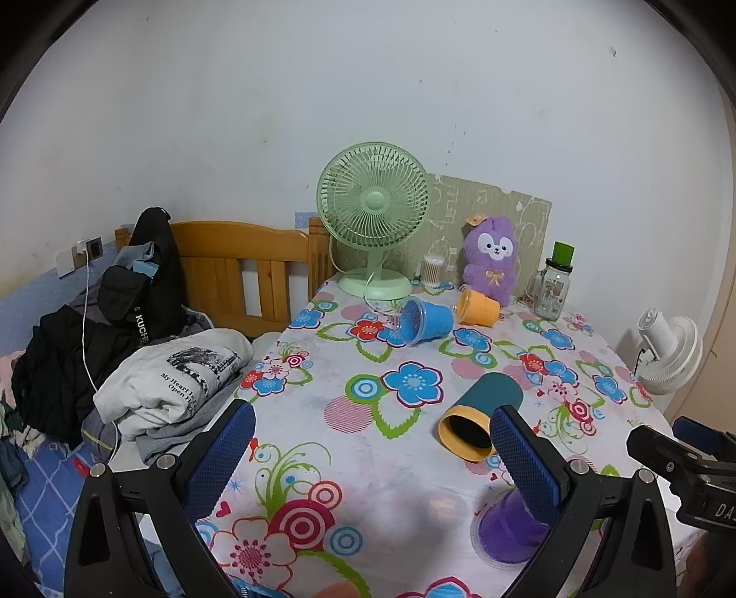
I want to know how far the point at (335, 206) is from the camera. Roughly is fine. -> The camera is 50 cm from the point at (335, 206).
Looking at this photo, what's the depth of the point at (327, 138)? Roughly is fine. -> It's roughly 62 cm from the lens.
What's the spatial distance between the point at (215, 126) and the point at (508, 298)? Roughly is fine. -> My estimate is 98 cm.
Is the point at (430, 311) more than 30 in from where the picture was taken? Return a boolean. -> false
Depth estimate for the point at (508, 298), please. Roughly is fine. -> Approximately 64 cm.
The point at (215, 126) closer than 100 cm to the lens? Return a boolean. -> true
